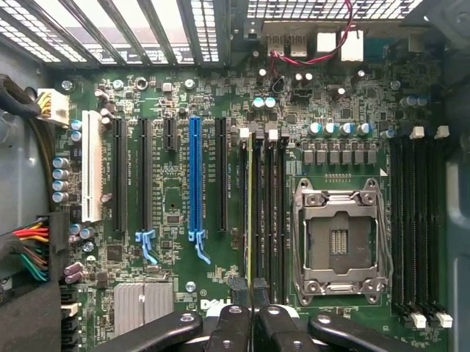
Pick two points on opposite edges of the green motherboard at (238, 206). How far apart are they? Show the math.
Physical size ≈ 27.4 cm
Endpoints: (69, 209), (405, 204)
Size in the image = √((405 - 69)² + (209 - 204)²) = 336 px
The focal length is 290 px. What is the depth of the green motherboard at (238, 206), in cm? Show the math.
Depth = focal length × physical size / size in the image = 290 × 27.4 / 336 = 23.6 cm
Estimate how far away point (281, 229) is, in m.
0.234
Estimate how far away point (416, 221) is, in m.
0.236
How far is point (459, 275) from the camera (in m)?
0.227
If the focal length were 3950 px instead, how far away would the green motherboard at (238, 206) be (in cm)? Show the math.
Depth = focal length × physical size / size in the image = 3950 × 27.4 / 336 = 322.1 cm
